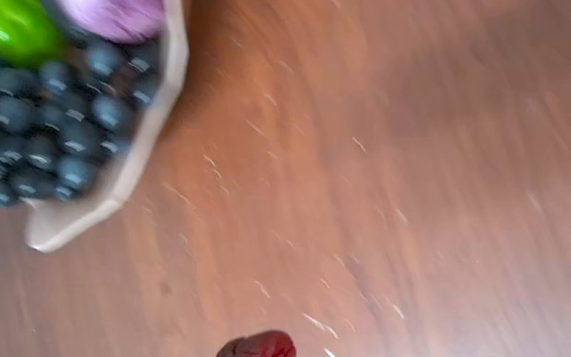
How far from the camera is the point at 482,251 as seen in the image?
19.8 cm

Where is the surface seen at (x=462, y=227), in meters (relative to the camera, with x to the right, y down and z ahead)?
(0.074, 0.019, 0.202)

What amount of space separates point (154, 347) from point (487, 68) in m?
0.271

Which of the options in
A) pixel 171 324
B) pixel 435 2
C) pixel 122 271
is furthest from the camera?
pixel 122 271

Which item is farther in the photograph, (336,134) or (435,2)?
(336,134)

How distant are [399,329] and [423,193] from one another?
2.42 inches

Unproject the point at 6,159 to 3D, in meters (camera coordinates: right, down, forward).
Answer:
(-0.149, -0.009, 0.262)

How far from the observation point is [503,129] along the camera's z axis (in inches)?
7.42

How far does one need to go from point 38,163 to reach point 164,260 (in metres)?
0.099

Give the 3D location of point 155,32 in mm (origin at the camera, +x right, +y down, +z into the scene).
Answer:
(-69, -73, 262)

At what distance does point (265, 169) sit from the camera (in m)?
0.262

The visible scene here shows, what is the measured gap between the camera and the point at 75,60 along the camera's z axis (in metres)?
0.299

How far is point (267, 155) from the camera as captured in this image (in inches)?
10.24

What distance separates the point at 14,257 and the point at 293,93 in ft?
1.133

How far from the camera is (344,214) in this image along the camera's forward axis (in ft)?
0.771

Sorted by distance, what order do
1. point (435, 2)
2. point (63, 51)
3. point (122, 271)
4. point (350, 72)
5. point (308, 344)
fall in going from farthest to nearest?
point (122, 271), point (63, 51), point (308, 344), point (350, 72), point (435, 2)

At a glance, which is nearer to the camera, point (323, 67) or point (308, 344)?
point (323, 67)

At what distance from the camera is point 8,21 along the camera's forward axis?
28.0 cm

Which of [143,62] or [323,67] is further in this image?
[143,62]

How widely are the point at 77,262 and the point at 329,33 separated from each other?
0.275 m

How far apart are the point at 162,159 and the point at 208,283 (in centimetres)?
8.0

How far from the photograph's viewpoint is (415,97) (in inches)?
8.20

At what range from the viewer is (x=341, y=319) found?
0.242 meters
